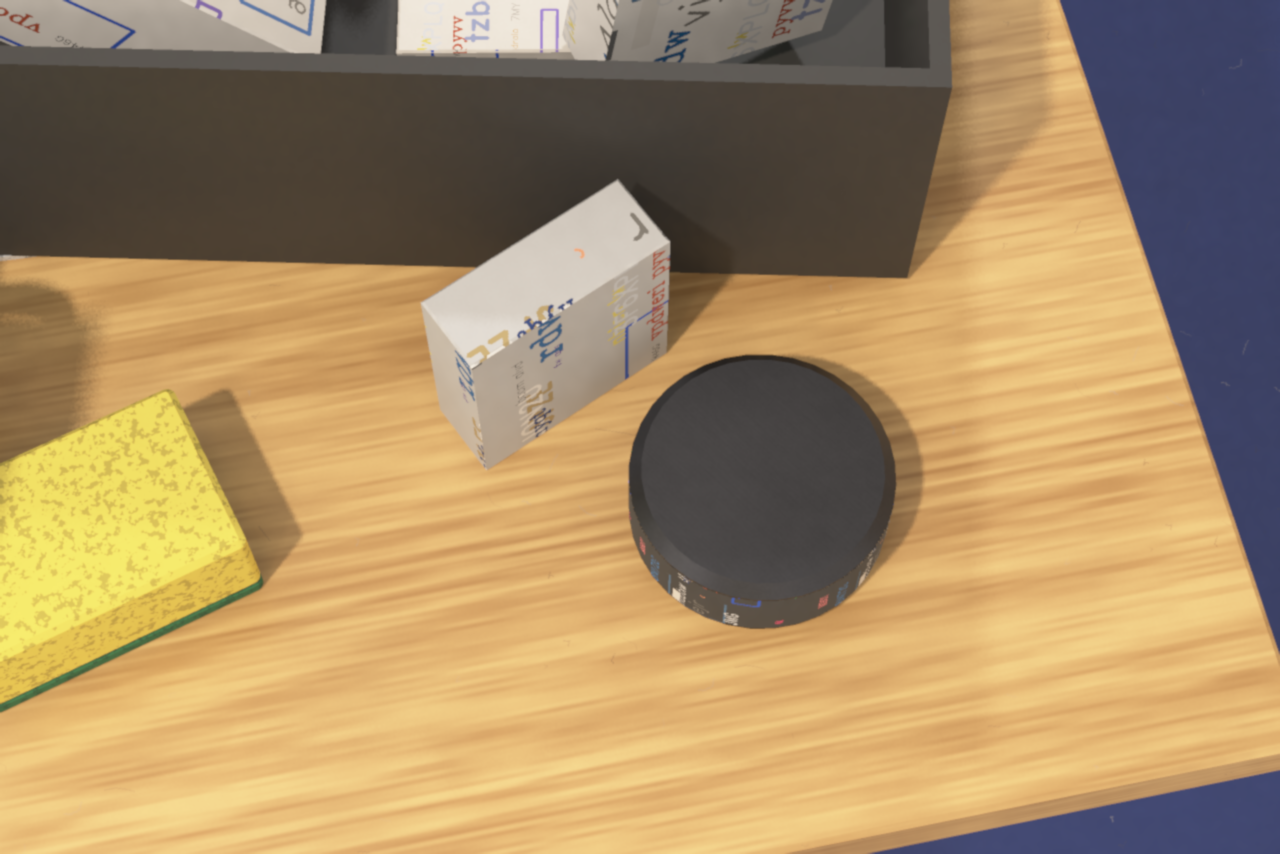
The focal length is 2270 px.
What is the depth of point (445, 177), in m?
0.728
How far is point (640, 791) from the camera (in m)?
0.709
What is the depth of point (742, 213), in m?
0.744
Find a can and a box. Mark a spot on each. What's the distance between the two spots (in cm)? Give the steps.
Can: pixel (760, 490), depth ≈ 71.3 cm
Box: pixel (550, 323), depth ≈ 69.2 cm
Offset in the image plane ≈ 8.3 cm
Depth offset = 71.3 − 69.2 = 2.1 cm
Distance = √(offset in the image plane² + depth offset²) = √(8.3² + 2.1²) = 8.6 cm
